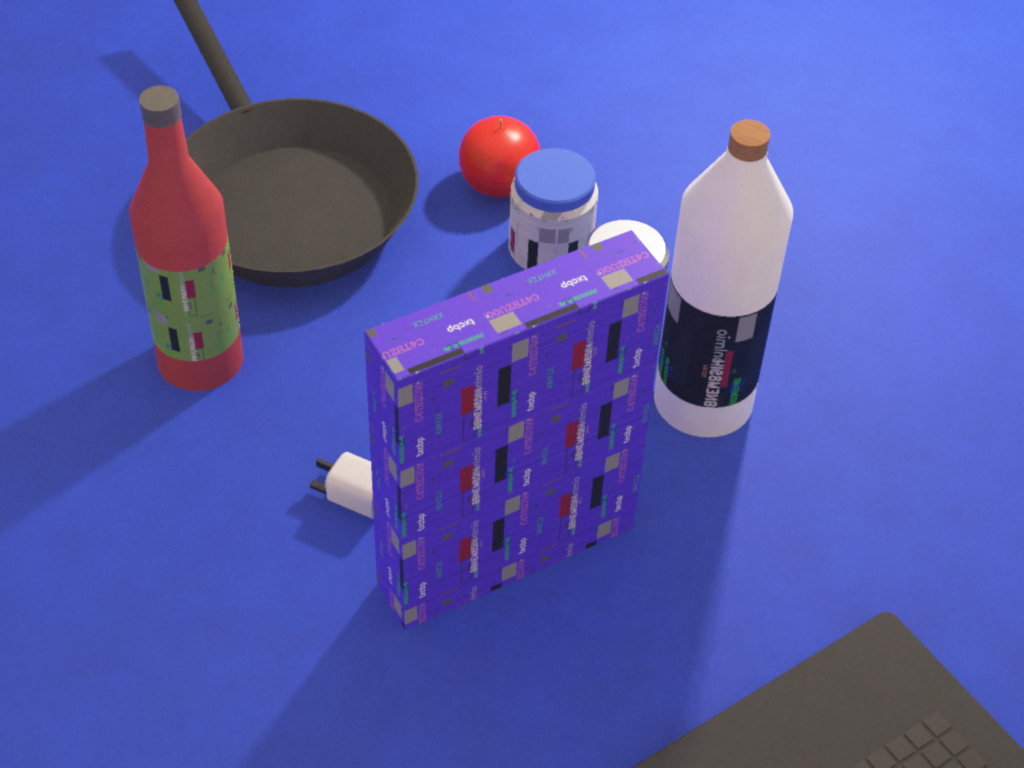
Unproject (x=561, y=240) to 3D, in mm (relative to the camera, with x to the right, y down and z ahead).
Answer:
(45, -131, 1601)

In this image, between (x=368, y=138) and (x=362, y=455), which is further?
(x=368, y=138)

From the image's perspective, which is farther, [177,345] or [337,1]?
[337,1]

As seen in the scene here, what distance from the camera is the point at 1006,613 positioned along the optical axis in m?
1.414

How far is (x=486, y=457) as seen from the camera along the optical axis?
127.2 cm

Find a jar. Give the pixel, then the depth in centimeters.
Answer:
[551,206], 157.2 centimeters

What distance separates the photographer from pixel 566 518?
1.391m

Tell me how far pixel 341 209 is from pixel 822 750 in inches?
27.69

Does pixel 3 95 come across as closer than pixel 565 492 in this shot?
No

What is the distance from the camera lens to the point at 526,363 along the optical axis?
3.987 feet

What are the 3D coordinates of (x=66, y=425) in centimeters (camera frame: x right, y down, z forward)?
(-38.5, 3.6, 151.1)

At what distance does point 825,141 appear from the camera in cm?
178.0

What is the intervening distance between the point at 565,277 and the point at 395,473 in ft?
0.604

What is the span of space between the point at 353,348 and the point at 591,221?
0.814 feet

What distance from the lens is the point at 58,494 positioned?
1.463m

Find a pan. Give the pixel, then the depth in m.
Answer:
(298, 177), 1.716 m

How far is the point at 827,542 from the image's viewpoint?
1454mm

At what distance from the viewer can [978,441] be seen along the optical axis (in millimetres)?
1530

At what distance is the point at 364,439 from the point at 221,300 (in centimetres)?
17.1
